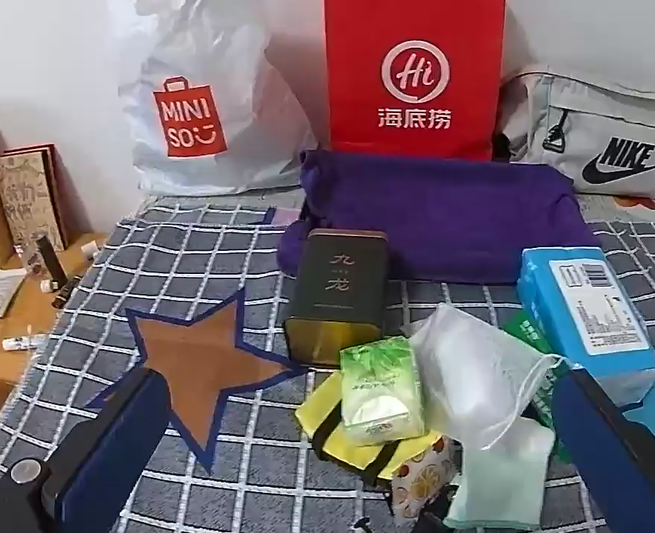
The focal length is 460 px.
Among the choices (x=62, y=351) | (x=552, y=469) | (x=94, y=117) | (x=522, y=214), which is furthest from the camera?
(x=94, y=117)

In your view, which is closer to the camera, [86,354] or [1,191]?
[86,354]

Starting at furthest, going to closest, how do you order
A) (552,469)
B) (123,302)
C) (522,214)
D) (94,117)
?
1. (94,117)
2. (522,214)
3. (123,302)
4. (552,469)

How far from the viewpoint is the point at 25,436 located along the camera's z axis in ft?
1.048

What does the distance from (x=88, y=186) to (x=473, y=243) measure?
72.7 cm

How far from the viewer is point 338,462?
30.6 cm

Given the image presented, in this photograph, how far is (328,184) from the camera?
0.588m

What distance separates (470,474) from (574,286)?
0.196 meters

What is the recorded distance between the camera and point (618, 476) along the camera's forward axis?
0.233 feet

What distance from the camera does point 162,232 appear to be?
1.780 ft

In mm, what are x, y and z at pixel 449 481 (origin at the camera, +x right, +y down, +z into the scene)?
(85, 155, 296)

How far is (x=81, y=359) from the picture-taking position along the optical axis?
389 mm

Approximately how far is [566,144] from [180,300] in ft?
1.736

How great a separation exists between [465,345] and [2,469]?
0.389 m

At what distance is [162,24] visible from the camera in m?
0.430

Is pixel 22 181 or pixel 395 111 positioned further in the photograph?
pixel 22 181

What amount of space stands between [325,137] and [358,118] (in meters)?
0.131

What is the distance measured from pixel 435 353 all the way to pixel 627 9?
64.6 cm

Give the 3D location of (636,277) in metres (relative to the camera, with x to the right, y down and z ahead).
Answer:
(0.357, 0.017, 0.445)

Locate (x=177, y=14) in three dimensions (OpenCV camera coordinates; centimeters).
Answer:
(-16.8, -26.8, 42.3)

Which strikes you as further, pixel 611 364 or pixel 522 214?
pixel 522 214

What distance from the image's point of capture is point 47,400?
0.351m

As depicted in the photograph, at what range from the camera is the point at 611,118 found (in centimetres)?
52.0
